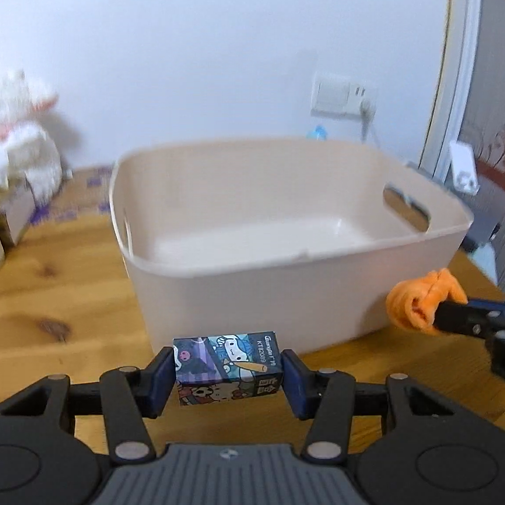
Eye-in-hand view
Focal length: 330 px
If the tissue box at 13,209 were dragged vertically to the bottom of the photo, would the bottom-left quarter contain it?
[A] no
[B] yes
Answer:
B
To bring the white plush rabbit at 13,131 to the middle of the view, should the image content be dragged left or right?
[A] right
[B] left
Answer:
A
